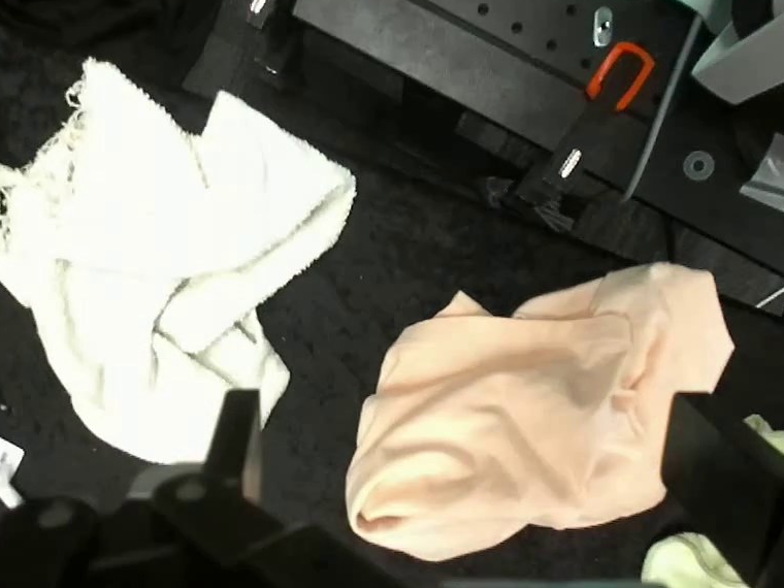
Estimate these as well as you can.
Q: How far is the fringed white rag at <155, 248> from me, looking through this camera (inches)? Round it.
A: About 20 in.
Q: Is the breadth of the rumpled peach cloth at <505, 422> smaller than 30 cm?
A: Yes
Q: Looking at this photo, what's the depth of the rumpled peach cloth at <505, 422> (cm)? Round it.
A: It's about 46 cm away.
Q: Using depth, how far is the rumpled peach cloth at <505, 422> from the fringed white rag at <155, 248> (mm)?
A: Somewhere around 251 mm.
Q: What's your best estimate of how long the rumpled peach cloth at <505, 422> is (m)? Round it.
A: It's 0.25 m long.
